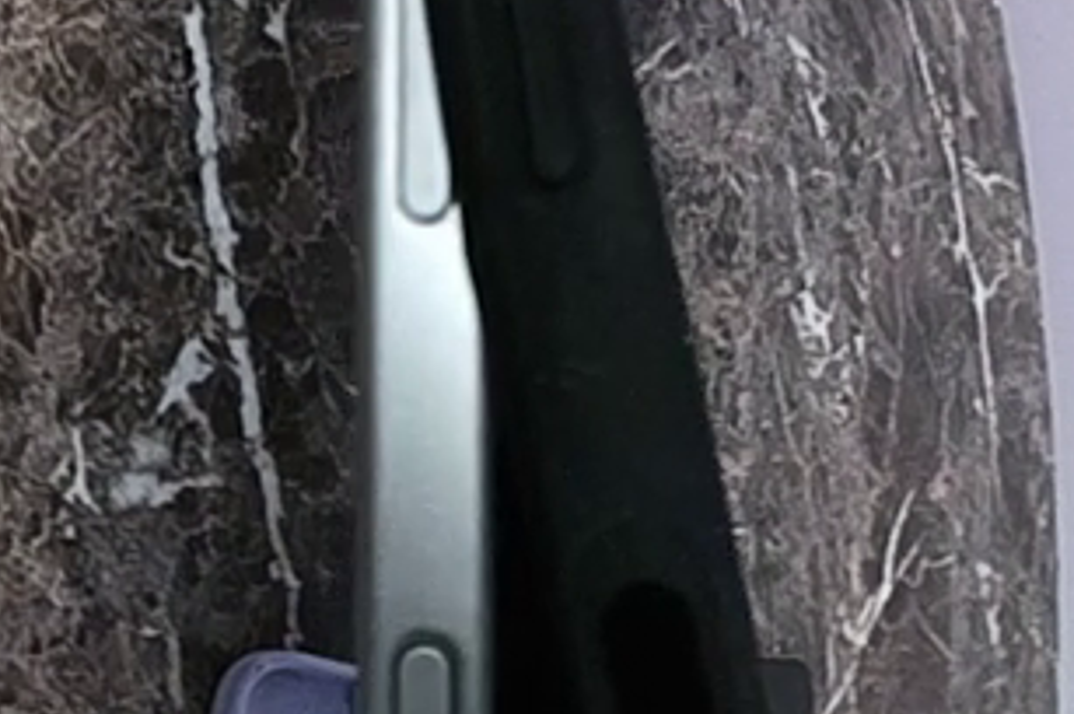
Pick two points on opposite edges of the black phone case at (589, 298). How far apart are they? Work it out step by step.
Actual span: about 1.1 cm
Endpoints: (484, 320), (676, 281)
Apparent span = sqrt((676 - 484)^2 + (320 - 281)^2) = 196 px
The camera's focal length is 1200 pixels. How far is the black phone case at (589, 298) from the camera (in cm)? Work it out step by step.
Depth = focal length * actual span / apparent span = 1200 * 1.1 / 196 = 6.7 cm
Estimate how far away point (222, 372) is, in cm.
27.7
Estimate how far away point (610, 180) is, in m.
0.067
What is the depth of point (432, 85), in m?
0.071
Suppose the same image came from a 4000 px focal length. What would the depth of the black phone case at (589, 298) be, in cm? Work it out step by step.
Depth = focal length * actual span / apparent span = 4000 * 1.1 / 196 = 22.4 cm
